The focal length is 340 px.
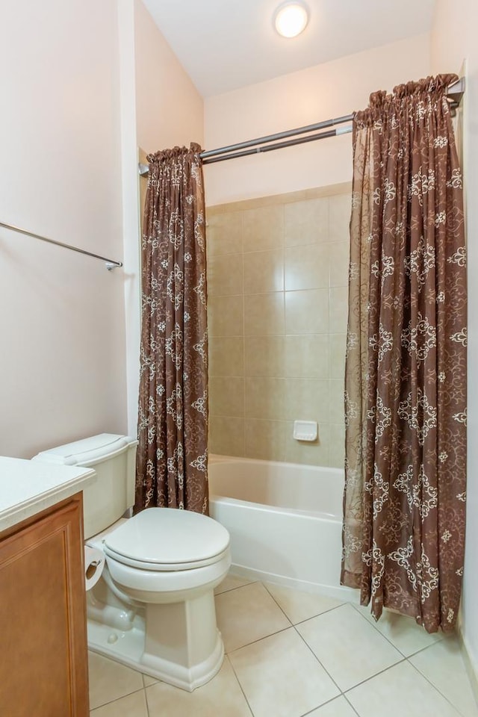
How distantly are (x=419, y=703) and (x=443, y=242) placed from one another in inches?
59.7

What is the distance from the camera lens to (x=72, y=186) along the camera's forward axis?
147 cm

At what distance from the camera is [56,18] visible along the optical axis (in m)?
1.38

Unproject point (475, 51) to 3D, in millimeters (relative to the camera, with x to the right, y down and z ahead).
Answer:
(774, -1007, 1114)

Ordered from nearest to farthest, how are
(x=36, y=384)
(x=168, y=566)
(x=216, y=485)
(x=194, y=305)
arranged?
(x=168, y=566), (x=36, y=384), (x=194, y=305), (x=216, y=485)

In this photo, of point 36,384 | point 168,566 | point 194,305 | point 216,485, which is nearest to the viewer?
point 168,566

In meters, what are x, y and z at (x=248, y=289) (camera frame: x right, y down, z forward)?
(0.06, -0.47, 2.31)

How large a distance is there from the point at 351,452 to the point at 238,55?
2.35m

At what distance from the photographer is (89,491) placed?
1.28 m

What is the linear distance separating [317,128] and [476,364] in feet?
3.86

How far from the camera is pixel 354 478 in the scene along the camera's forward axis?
1388 millimetres

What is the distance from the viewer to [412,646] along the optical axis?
128 centimetres

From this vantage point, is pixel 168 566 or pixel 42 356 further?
pixel 42 356

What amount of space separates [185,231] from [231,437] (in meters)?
1.41

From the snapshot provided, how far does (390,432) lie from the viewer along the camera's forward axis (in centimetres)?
129

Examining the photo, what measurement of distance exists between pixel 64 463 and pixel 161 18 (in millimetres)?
2322

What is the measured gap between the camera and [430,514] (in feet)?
4.00

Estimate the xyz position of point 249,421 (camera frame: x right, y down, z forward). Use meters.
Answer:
(0.07, 0.43, 2.34)

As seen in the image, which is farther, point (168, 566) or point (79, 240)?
point (79, 240)

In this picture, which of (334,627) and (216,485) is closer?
(334,627)

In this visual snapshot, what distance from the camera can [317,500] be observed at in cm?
214

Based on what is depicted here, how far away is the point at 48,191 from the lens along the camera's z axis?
136cm

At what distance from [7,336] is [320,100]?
2.22 m
